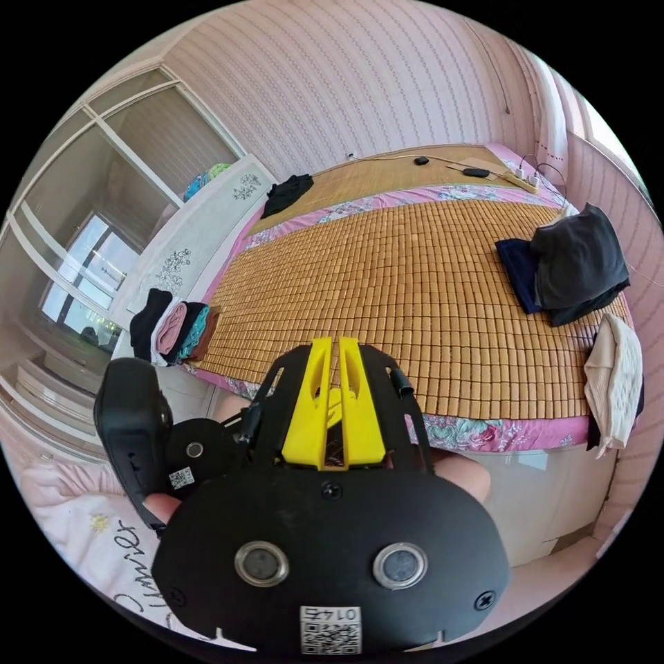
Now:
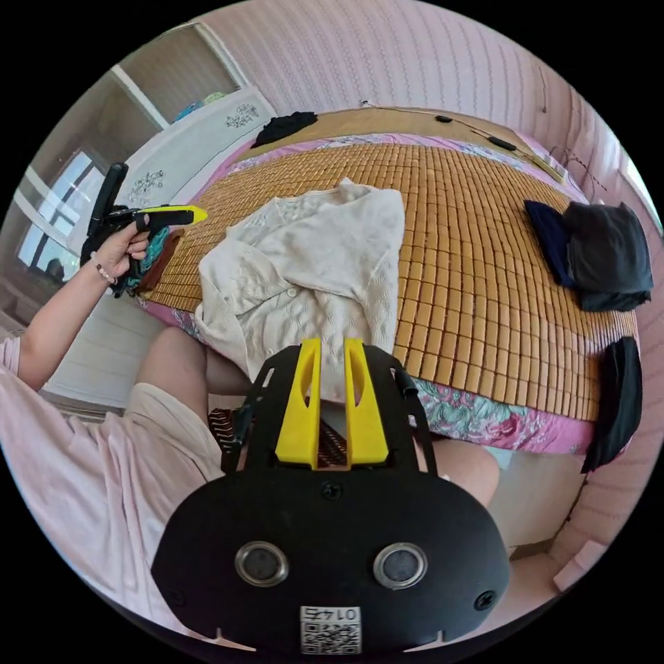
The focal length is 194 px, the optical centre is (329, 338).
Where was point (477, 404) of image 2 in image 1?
[458, 423]
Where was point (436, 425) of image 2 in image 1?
[432, 441]
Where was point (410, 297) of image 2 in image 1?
[404, 357]
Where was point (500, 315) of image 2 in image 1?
[472, 356]
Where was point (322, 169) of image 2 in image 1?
[328, 247]
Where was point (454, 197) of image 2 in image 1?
[435, 260]
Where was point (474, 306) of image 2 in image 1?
[451, 355]
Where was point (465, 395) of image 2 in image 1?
[449, 418]
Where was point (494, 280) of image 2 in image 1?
[467, 330]
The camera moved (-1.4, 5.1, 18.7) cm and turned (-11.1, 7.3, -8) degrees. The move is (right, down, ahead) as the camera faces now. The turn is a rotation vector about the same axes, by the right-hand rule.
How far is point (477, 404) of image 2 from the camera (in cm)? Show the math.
Match in image 1: (458, 423)
Lens distortion: too large to triangulate
Depth by eye ≈ 25.3 cm
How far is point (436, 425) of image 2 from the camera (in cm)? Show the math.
Match in image 1: (432, 441)
Lens distortion: too large to triangulate
Depth by eye ≈ 27.9 cm
